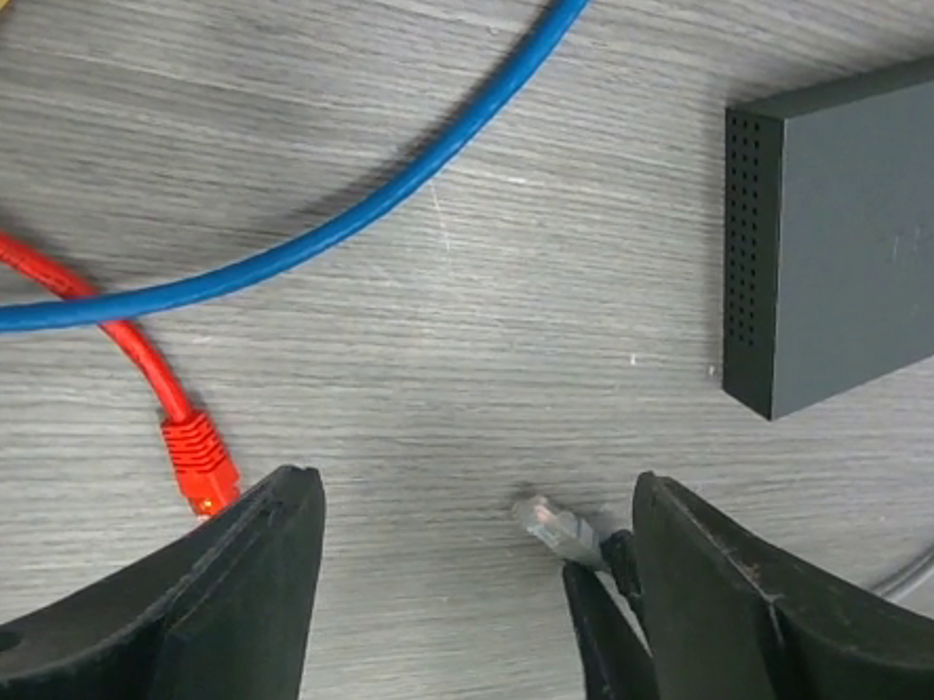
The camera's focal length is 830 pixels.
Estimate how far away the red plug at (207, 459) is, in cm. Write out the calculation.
Physical size ~ 1.4 cm
Opposite edges: (176, 474), (226, 451)
Size in pixels = sqrt((226 - 176)**2 + (474 - 451)**2) = 55 px
Depth = focal length * physical size / size in pixels = 830 * 1.4 / 55 = 21.1 cm
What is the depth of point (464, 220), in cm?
22.4
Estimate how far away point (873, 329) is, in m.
0.274
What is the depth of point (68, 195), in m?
0.182
